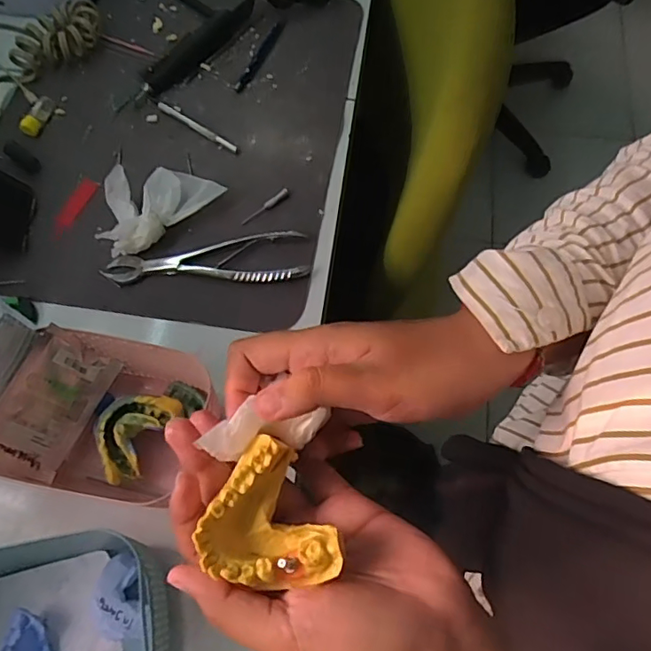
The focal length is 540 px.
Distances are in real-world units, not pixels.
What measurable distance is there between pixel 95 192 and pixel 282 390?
1.456 feet

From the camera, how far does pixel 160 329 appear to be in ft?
1.683

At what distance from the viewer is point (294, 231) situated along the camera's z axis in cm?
54.0

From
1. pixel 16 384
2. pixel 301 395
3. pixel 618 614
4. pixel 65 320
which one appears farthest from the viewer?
pixel 65 320

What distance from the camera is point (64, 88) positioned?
0.633 metres

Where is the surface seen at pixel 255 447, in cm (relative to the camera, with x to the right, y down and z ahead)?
(-3.0, 5.3, 23.3)

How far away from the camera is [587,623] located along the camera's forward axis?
0.174 meters

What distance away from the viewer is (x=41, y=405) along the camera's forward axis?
41.7 cm

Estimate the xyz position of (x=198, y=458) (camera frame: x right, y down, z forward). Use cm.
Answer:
(-5.7, 6.0, 24.1)

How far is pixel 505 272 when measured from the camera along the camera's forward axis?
0.257 meters

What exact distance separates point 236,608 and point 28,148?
56.7 centimetres

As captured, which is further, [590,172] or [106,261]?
[590,172]

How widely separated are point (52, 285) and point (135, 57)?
0.311m

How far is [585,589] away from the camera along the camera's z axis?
0.580ft

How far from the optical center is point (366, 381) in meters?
0.221

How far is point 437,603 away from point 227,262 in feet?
1.260

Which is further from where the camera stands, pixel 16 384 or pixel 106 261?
pixel 106 261

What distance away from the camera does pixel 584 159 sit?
4.860 feet

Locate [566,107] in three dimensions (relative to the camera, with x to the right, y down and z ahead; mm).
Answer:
(773, -699, 1732)

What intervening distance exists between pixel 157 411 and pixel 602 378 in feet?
1.125

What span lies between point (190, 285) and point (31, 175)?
0.740 feet

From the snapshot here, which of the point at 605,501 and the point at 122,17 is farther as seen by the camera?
the point at 122,17

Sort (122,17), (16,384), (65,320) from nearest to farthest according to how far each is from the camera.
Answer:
(16,384) < (65,320) < (122,17)
